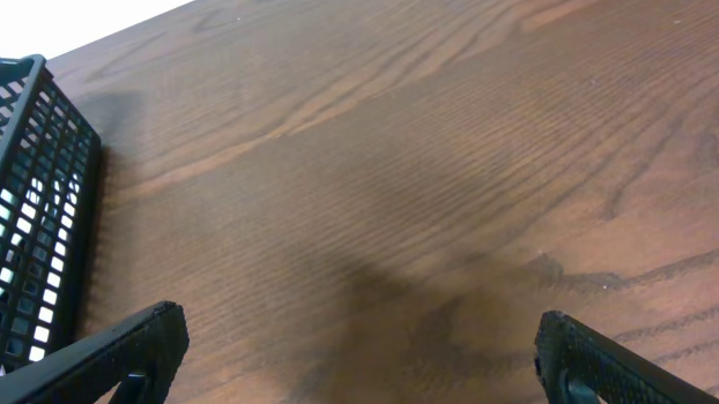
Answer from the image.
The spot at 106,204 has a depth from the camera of 310 millimetres.
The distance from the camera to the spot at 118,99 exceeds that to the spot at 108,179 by 75 millimetres.
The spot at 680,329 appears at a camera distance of 176 millimetres.
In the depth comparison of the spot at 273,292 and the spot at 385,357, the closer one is the spot at 385,357.
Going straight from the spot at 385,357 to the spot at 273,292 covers 80 millimetres.
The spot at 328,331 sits 211 millimetres from the camera.
